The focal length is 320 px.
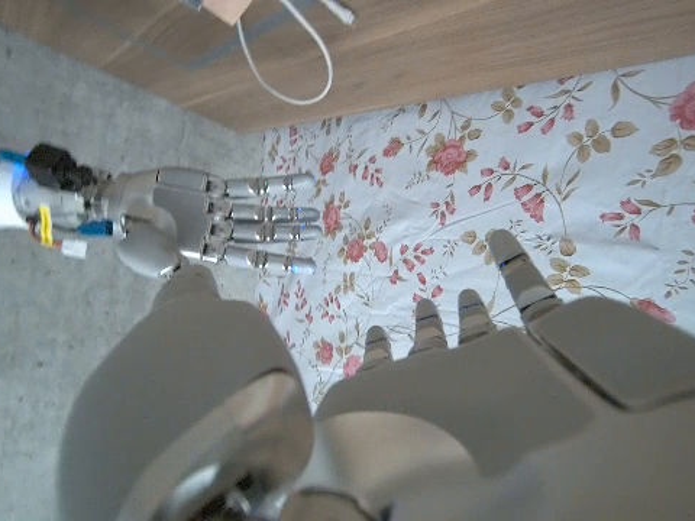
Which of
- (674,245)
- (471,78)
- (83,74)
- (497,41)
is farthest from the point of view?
(83,74)

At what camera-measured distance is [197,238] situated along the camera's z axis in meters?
0.32

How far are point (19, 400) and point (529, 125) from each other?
112.1 centimetres

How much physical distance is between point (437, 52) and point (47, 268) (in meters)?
0.88

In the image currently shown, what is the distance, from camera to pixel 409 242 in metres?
0.59

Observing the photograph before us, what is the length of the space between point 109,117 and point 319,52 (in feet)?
1.78

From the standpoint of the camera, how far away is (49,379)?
0.74m

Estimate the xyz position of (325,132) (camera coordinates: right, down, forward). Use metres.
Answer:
(-0.052, -0.280, 0.779)

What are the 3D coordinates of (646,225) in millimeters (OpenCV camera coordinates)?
(349, -37, 370)

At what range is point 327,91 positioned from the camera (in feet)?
2.00

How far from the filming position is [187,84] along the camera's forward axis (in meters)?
0.70

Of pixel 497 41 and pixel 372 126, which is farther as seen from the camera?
pixel 372 126

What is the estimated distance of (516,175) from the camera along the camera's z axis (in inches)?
18.71

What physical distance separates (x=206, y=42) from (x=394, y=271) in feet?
1.55

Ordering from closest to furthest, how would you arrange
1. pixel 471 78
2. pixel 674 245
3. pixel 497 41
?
pixel 674 245, pixel 497 41, pixel 471 78

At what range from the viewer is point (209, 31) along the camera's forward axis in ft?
1.65

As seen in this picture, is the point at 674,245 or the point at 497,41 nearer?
the point at 674,245

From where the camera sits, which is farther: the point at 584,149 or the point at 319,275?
the point at 319,275

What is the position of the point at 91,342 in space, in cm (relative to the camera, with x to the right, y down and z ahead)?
(-61.7, 18.3, 77.8)

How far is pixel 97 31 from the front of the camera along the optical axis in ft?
1.85

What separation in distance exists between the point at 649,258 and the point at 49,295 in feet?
3.54

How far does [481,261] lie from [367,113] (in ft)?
1.26

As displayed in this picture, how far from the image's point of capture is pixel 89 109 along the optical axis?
71.9 cm
